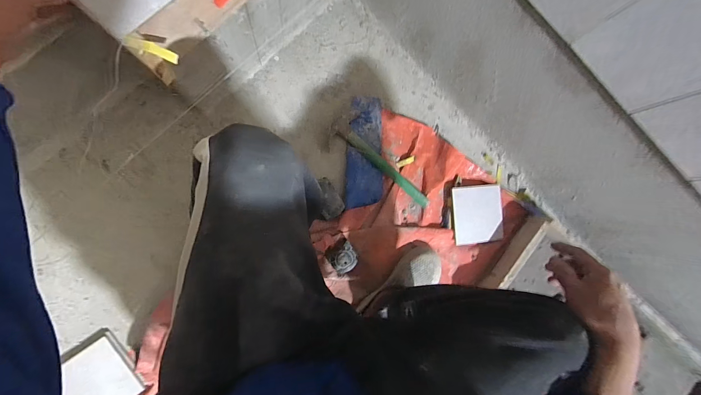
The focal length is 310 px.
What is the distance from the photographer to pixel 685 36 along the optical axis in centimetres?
38.6

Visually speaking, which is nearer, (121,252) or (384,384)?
(384,384)

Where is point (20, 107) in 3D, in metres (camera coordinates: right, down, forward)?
(-0.707, -0.193, 0.667)

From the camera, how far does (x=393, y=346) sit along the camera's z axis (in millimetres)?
454

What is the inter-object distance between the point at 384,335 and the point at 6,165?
0.476 metres

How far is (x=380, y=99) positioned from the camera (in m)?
0.837

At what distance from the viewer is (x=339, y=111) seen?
0.814m

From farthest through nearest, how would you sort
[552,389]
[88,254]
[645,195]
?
[88,254] → [645,195] → [552,389]

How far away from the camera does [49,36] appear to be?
52.9 cm

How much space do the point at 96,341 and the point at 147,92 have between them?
1.913 ft

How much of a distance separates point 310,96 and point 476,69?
1.338 ft

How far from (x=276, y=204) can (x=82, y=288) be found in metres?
0.696

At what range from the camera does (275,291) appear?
0.347 m

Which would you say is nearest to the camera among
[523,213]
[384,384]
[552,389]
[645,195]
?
[552,389]

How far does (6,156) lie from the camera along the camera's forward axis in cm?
30.1

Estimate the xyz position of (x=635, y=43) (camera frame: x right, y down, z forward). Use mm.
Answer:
(395, -213, 432)

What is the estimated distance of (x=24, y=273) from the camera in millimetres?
290

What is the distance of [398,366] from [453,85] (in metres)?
0.667

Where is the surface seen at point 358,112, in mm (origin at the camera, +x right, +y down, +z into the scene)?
(21, -224, 817)

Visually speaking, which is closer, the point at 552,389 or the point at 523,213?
the point at 552,389

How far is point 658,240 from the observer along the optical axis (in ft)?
2.233

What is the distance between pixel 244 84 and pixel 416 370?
28.31 inches

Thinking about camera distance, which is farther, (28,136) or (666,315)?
(666,315)
